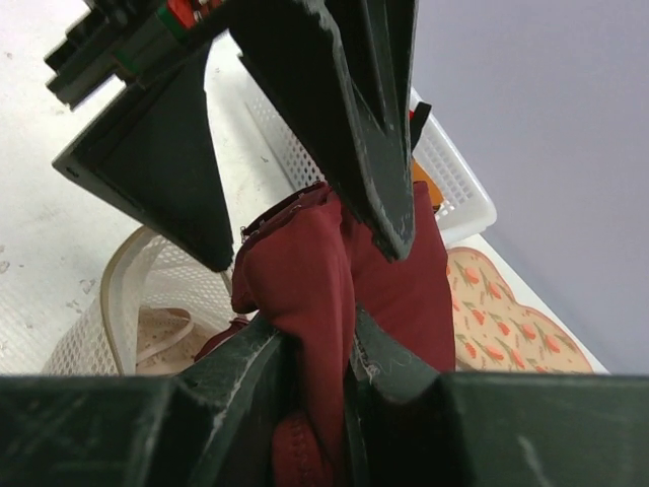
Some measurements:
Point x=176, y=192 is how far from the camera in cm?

I'd say 17.8 centimeters.

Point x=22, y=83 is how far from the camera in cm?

I'd say 42.4 centimeters.

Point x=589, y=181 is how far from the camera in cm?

I'd say 65.5 centimeters.

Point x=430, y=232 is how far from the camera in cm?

I'd say 17.3 centimeters.

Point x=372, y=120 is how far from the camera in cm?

I'd say 11.7 centimeters.

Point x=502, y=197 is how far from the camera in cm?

I'd say 73.3 centimeters.

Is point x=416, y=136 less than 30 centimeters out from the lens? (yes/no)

No.

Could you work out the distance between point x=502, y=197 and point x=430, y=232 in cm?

Approximately 62.0 centimeters.

